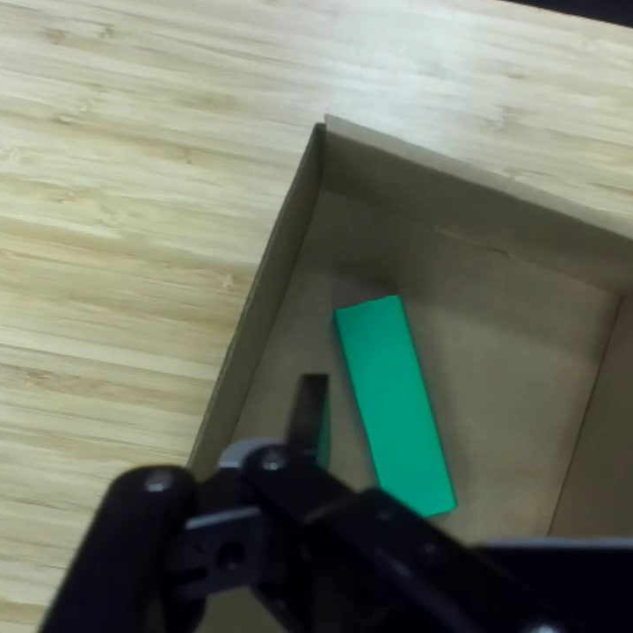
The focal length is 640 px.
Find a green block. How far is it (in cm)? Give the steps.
Pixel: (397, 408)
Opposite edges: (361, 419), (429, 400)
Span in the image = √((429 - 361)² + (419 - 400)²) = 71 px
Physical span ≈ 2.8 cm
Depth = focal length × physical span / span in the image = 640 × 2.8 / 71 = 25.2 cm
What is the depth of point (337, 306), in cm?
27.5
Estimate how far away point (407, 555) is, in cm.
8.6
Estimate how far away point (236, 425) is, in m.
0.268
